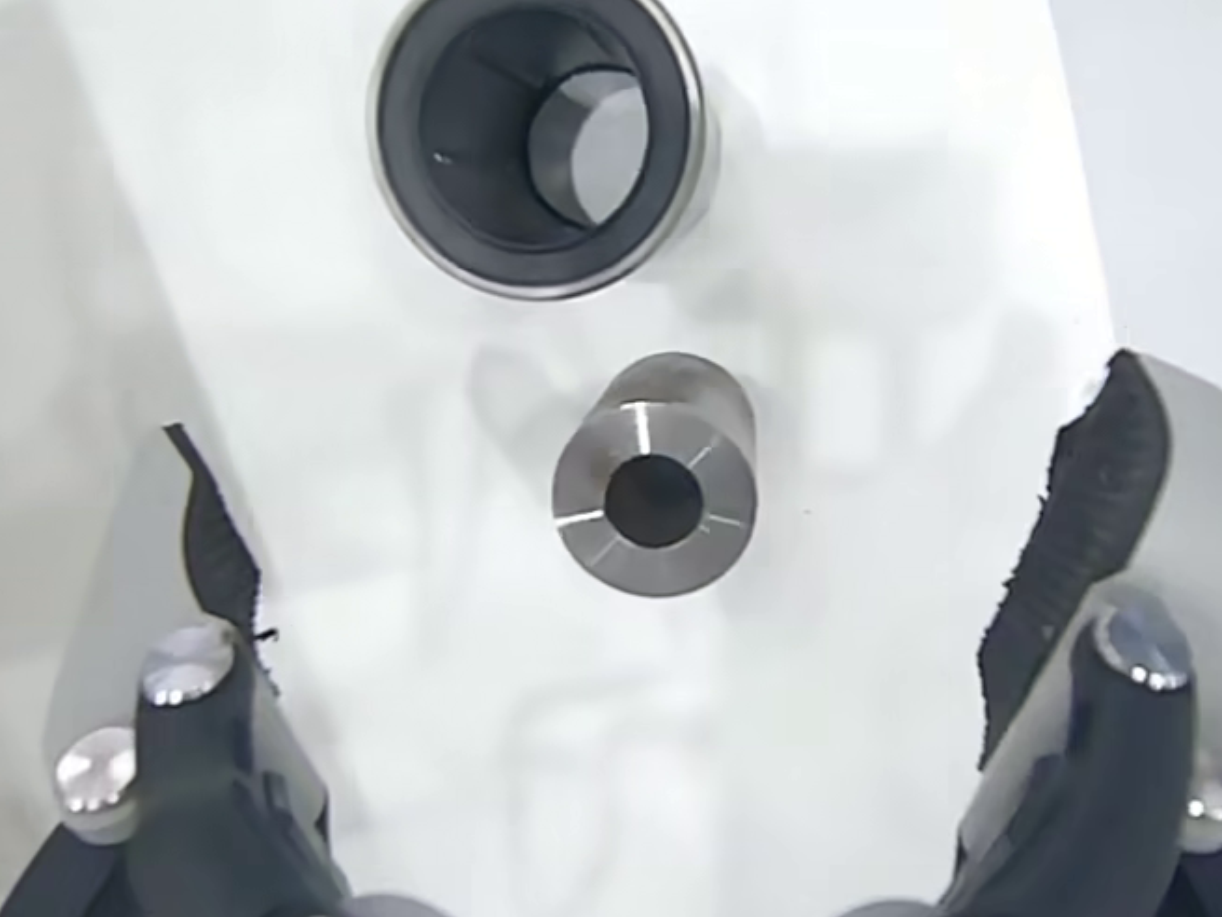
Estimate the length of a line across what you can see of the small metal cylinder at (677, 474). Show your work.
True size ≈ 3.6 cm
Opposite edges: (554, 474), (755, 474)
Size in pixels = 755 - 554 = 201 px
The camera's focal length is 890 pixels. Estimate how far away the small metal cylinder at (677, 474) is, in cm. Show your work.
Distance = focal length * true size / size in pixels = 890 * 3.6 / 201 = 15.9 cm
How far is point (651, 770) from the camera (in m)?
0.230
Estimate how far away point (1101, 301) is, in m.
0.190
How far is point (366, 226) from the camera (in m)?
0.209
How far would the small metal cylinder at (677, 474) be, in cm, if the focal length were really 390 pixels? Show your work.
Distance = focal length * true size / size in pixels = 390 * 3.6 / 201 = 7.0 cm
